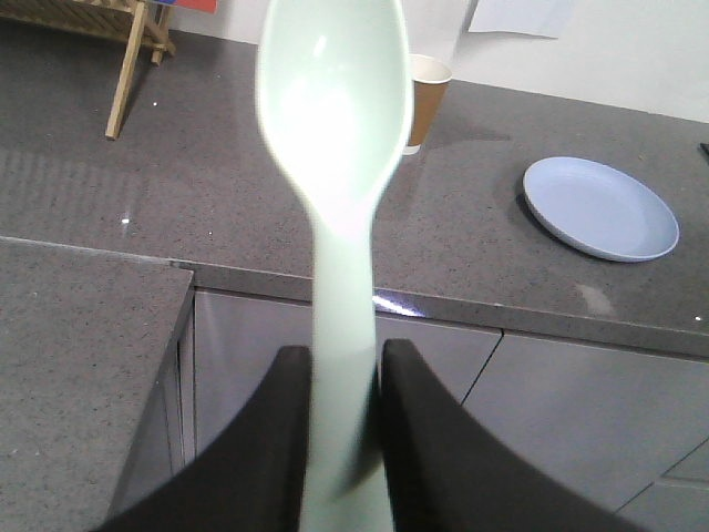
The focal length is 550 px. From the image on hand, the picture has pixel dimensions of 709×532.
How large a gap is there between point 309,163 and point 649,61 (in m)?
1.143

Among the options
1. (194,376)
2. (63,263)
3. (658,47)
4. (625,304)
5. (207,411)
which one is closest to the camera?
(63,263)

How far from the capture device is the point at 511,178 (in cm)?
85.9

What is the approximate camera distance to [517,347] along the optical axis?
718 mm

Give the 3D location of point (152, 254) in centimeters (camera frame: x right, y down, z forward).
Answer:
(-21.7, 1.4, 62.5)

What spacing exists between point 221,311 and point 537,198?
48.5 cm

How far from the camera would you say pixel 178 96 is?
87.7 cm

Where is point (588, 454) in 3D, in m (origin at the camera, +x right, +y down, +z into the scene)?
(0.403, 0.347, 0.897)

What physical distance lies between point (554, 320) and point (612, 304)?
0.270 feet

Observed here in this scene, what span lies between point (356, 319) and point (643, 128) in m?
1.132

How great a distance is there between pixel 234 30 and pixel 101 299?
67.5 cm

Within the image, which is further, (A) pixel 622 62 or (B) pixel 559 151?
(A) pixel 622 62

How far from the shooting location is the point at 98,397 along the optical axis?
0.492m

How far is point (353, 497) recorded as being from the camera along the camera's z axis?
100mm

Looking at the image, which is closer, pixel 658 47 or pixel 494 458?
pixel 494 458

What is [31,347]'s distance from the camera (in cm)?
51.8

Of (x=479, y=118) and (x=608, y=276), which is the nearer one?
(x=608, y=276)

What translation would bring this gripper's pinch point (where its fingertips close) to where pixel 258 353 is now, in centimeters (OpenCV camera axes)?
(-11.5, 12.2, 62.7)

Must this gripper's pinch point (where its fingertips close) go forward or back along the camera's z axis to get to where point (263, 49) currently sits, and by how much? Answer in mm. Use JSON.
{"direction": "forward", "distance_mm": 20}

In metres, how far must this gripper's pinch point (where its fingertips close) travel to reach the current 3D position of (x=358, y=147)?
0.057

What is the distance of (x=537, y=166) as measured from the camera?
33.33 inches

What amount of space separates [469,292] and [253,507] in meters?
0.624

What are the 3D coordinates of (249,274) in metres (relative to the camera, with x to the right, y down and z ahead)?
(-0.107, 0.037, 0.634)

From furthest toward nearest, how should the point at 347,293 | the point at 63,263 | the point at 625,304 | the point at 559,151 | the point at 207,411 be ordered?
1. the point at 559,151
2. the point at 207,411
3. the point at 625,304
4. the point at 63,263
5. the point at 347,293

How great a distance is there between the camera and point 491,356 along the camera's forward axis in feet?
2.411

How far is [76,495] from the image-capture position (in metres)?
0.430

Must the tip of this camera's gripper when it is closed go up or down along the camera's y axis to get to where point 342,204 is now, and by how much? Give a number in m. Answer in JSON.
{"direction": "up", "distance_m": 0.039}
